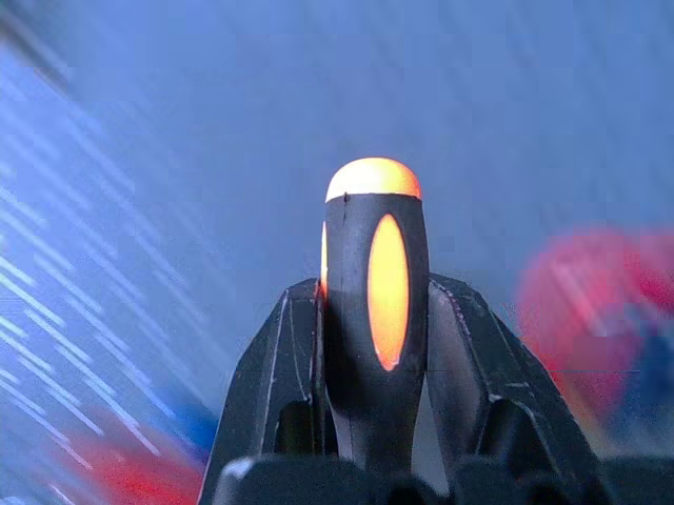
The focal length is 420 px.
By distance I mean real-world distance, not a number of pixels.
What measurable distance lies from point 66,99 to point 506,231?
278mm

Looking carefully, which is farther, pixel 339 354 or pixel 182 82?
pixel 182 82

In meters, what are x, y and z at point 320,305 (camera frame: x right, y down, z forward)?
(-0.003, 0.011, 0.085)

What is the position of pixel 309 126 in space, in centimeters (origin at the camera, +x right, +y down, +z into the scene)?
(-1.6, -7.5, 24.4)

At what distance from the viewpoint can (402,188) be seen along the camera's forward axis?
9.0 centimetres

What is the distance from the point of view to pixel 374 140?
248mm

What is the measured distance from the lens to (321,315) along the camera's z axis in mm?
83

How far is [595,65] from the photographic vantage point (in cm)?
23.1

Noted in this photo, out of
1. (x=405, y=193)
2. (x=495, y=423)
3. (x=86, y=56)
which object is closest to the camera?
(x=495, y=423)

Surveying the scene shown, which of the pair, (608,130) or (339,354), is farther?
(608,130)

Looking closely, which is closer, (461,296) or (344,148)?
(461,296)

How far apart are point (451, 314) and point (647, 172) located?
0.259 metres

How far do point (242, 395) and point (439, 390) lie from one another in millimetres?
38

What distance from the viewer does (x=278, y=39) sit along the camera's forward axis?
0.225 m

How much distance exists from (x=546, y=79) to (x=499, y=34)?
38 mm

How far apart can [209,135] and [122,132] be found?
50mm

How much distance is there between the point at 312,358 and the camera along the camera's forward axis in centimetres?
7.0

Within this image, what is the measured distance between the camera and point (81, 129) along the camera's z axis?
0.240m

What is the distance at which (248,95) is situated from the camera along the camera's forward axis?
237 mm

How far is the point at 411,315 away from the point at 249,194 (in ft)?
0.622

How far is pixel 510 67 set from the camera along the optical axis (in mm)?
232

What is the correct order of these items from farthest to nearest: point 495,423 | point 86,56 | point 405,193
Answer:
point 86,56 → point 405,193 → point 495,423

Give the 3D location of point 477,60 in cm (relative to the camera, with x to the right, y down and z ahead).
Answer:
(7.8, -10.8, 23.0)
